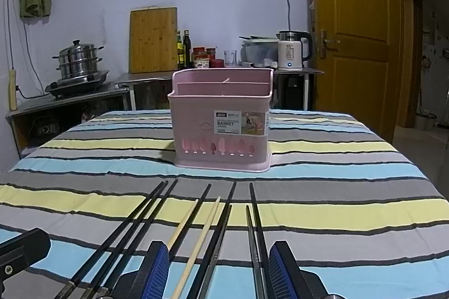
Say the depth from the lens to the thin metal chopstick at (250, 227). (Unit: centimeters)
around 28.6 centimeters
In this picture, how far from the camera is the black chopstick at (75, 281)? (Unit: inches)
around 8.7 inches
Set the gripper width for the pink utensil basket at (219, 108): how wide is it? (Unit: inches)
around 5.4 inches
